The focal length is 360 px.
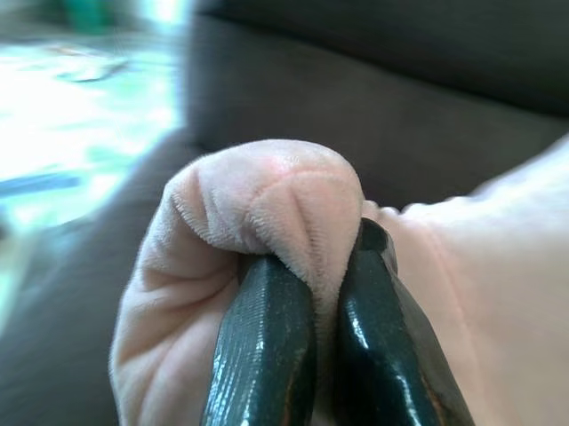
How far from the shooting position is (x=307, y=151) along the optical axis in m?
0.076

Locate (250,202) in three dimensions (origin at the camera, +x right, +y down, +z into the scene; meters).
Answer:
(-0.007, -0.001, 0.068)

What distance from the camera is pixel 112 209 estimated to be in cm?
41.7

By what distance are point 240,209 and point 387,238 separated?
0.112 ft

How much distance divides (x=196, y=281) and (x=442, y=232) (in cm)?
8.1

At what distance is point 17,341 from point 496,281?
32.8 centimetres

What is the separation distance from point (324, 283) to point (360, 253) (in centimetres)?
1.1

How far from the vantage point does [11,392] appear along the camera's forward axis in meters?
0.242

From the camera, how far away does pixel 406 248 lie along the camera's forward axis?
4.34 inches

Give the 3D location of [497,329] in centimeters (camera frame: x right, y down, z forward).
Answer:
(6.2, 3.6, 10.5)

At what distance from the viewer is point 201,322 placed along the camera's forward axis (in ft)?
0.335

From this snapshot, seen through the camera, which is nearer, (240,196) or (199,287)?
(240,196)

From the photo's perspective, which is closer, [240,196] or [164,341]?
[240,196]

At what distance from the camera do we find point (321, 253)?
0.064 metres

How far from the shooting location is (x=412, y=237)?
0.113 meters

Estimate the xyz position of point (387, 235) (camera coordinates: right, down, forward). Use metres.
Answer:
(0.023, 0.006, 0.082)

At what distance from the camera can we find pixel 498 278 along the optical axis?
11.5cm

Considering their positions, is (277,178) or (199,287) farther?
(199,287)

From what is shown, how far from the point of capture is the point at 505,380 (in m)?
0.097
